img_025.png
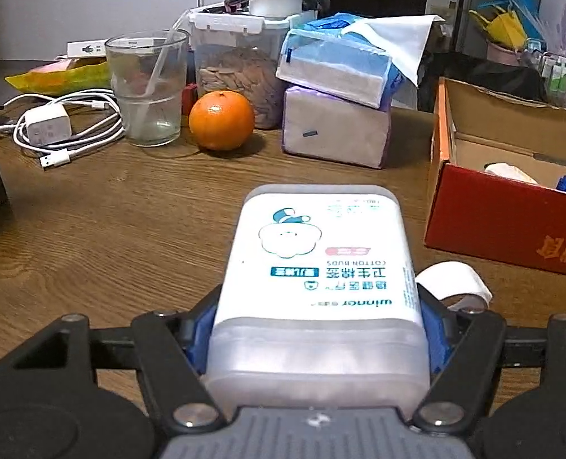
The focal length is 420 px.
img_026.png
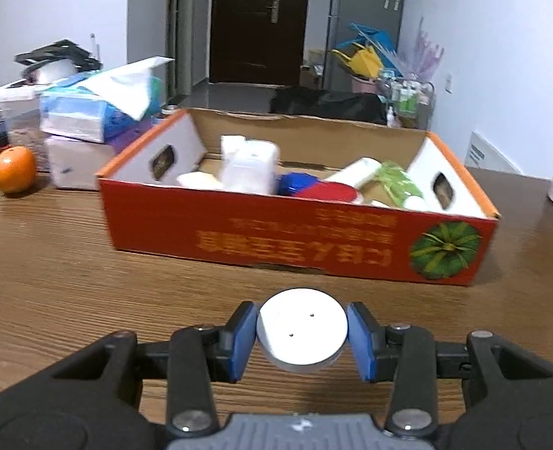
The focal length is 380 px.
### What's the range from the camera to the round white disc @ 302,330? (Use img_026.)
Depth: 134 mm.

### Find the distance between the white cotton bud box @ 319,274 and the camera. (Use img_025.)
That's 112 mm.

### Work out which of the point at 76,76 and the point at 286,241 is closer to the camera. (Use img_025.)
The point at 286,241, it seems.

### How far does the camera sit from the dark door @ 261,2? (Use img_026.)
Approximately 4057 mm.

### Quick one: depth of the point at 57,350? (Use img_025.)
Close to 86 mm.

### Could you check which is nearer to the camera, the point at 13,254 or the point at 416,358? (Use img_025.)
The point at 416,358 is closer to the camera.

